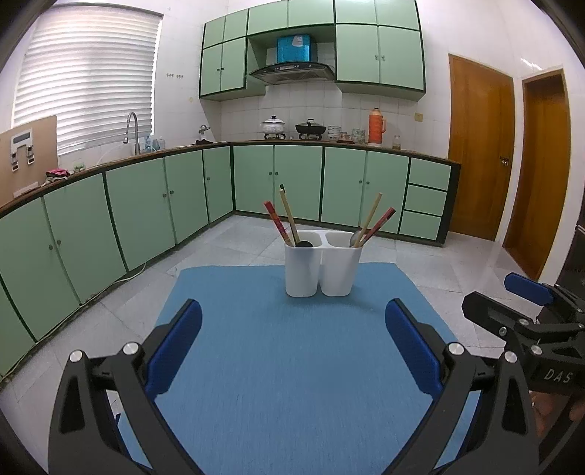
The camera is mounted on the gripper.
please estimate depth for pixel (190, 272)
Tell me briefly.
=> Pixel (190, 272) is at a depth of 0.5 meters.
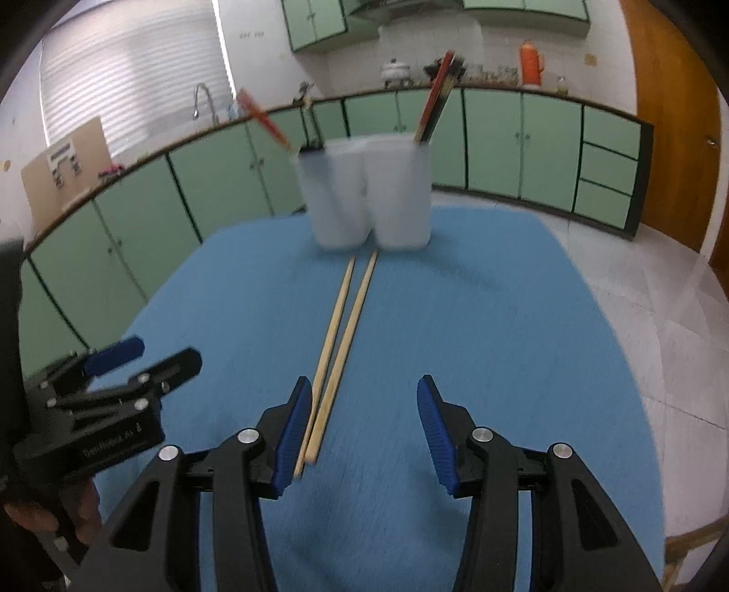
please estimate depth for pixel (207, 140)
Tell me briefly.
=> Pixel (207, 140) is at a depth of 1.1 meters.
